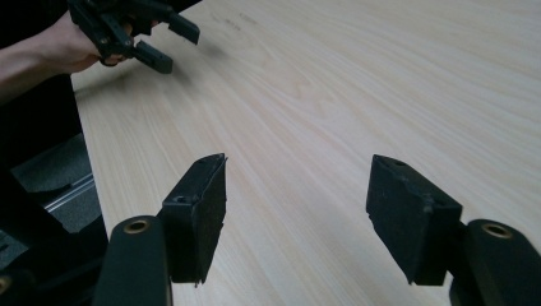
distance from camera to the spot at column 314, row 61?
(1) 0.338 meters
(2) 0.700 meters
1
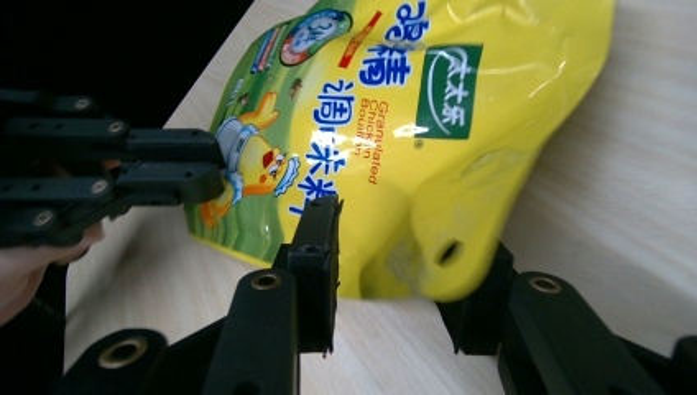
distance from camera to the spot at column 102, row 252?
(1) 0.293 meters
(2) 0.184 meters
1
